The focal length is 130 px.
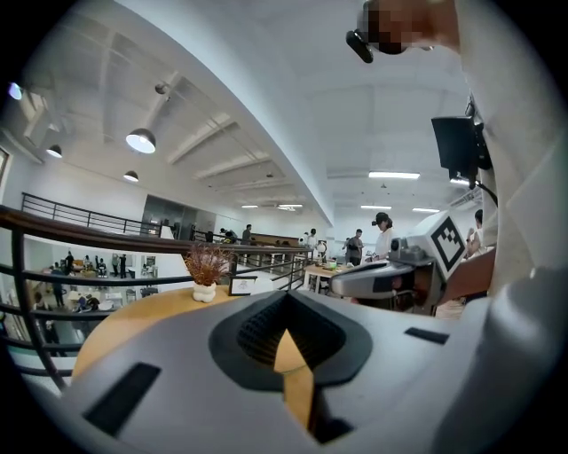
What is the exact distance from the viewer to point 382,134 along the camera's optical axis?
6.863 ft

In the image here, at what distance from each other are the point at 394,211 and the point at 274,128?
5810 millimetres

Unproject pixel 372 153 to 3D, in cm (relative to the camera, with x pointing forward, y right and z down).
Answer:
(268.6, 219.3, -180.7)

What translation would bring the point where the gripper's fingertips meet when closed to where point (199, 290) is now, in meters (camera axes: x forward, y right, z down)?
(0.361, -0.353, 0.208)

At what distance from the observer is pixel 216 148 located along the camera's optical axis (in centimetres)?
329.0

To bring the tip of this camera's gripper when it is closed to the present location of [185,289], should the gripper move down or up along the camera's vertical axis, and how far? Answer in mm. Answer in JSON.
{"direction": "down", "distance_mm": 251}

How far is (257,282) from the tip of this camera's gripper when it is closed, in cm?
23.8

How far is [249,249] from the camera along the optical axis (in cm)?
111.7

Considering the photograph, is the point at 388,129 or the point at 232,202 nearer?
the point at 388,129

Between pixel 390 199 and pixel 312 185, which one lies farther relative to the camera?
pixel 390 199

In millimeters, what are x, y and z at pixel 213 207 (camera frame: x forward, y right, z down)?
(5763, -3211, -897)

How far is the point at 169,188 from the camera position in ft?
13.06

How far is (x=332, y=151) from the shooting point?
2.92m

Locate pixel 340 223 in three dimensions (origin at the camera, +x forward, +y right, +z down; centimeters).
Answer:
(536.2, 241.3, -17.8)

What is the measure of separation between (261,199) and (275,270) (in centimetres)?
341.2

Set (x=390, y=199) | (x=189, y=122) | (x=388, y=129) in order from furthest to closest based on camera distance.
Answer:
(x=390, y=199), (x=189, y=122), (x=388, y=129)

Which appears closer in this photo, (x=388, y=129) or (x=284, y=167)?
(x=284, y=167)

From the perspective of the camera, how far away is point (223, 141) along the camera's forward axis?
3.01 metres

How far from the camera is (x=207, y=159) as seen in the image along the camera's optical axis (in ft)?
12.33

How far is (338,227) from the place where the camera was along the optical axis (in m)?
5.34

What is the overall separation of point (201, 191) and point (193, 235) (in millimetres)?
1948

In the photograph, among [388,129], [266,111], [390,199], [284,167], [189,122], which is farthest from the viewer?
[390,199]

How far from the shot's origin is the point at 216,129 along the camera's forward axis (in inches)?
99.53

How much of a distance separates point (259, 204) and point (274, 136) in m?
4.65

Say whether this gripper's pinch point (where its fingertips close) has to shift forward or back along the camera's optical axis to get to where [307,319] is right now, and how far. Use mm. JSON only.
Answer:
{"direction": "back", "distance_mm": 34}

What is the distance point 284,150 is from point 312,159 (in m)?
1.22

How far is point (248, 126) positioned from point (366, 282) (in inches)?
54.40
